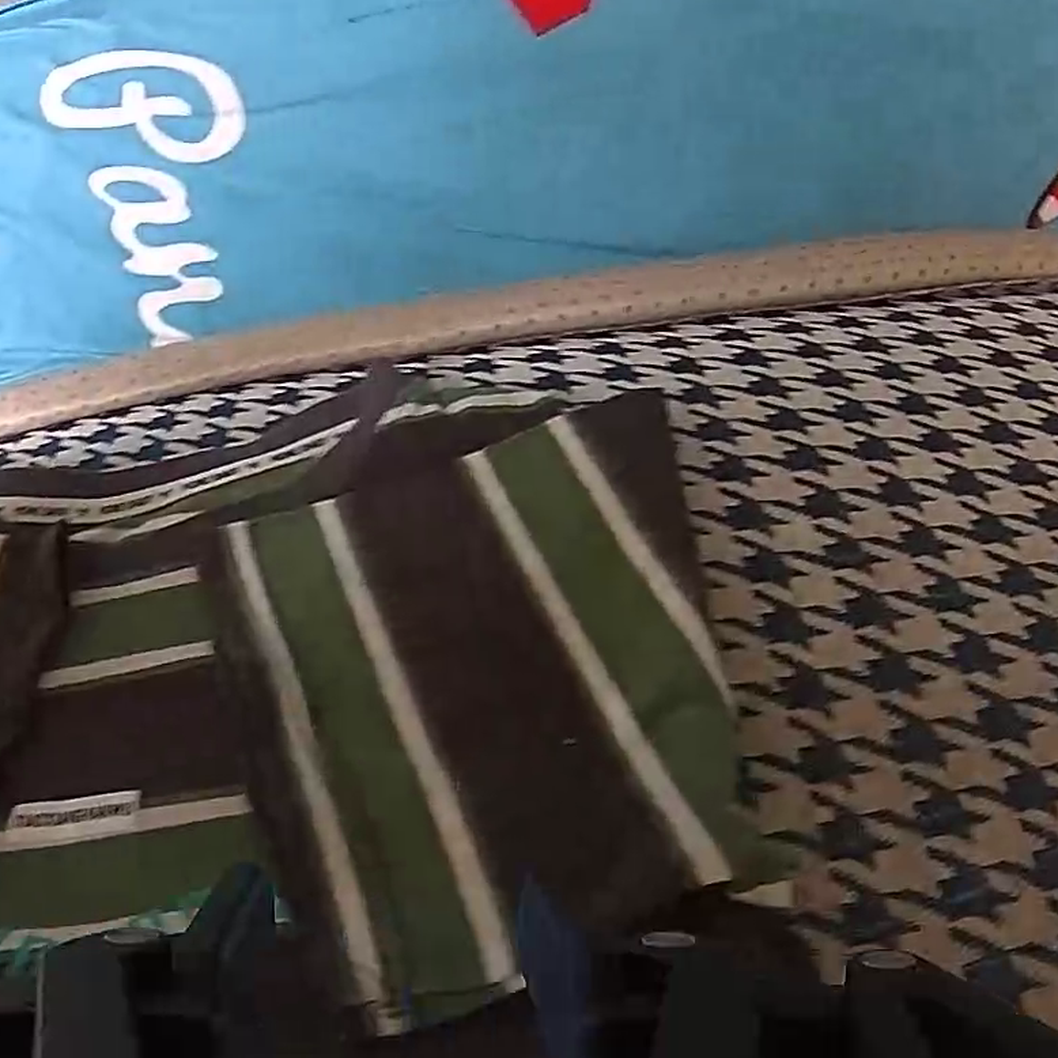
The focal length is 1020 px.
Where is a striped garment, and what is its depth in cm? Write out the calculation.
Pixel: (471, 657)
Opposite edges: (256, 786), (717, 657)
Apparent size = √((717 - 256)² + (786 - 657)²) = 479 px
Physical size ≈ 11.6 cm
Distance from the camera = focal length · physical size / apparent size = 1020 · 11.6 / 479 = 24.7 cm
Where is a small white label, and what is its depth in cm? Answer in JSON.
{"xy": [116, 811], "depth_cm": 25.1}
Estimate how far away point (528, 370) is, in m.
0.356
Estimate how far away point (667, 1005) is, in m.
0.080
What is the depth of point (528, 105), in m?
0.359
